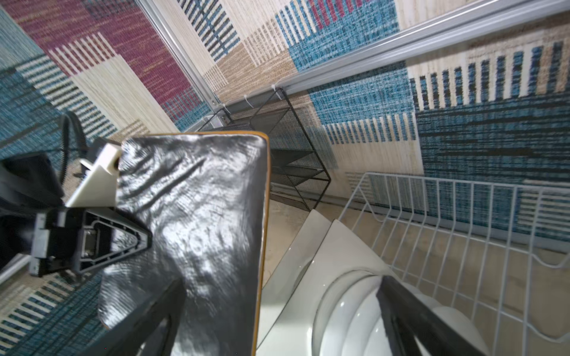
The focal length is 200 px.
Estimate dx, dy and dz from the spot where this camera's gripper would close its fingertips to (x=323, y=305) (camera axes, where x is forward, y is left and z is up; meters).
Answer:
(0.170, -0.055, -0.110)

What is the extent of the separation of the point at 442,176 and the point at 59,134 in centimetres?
92.8

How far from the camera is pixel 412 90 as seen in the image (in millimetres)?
353

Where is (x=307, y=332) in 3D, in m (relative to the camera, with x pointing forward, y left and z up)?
(0.250, -0.032, -0.183)

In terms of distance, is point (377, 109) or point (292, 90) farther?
point (292, 90)

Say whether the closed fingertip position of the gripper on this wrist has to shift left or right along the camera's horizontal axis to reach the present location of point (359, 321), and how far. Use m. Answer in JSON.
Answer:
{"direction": "right", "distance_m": 0.094}

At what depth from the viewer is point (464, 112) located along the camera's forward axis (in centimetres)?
32.8

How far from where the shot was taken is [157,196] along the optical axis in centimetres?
21.8

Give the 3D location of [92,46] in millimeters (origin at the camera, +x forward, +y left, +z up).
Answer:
(551, 521, 334)

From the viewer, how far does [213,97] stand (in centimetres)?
75.0

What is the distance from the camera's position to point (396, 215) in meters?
0.523

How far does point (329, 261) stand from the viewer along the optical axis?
28.8 centimetres

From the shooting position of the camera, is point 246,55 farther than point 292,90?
Yes

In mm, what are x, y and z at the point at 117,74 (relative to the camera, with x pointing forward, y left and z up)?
(591, 485, 282)

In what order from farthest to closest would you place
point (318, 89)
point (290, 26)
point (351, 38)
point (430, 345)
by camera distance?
point (318, 89) > point (290, 26) > point (351, 38) > point (430, 345)

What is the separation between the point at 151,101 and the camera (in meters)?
0.653

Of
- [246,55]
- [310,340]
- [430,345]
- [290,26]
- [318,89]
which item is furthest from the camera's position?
[246,55]

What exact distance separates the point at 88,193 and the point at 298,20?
16.56 inches

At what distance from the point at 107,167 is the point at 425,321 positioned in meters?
0.312

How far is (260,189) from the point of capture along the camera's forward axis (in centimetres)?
17.8

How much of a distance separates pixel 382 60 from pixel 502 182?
30.0 centimetres

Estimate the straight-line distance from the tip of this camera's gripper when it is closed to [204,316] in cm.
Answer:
13.5

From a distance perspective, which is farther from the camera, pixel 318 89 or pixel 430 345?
pixel 318 89

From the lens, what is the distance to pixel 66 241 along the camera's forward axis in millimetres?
208

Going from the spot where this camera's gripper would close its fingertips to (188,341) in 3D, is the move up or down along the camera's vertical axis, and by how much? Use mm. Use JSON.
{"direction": "down", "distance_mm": 92}

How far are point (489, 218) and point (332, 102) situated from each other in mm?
384

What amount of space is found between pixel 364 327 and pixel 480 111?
0.348m
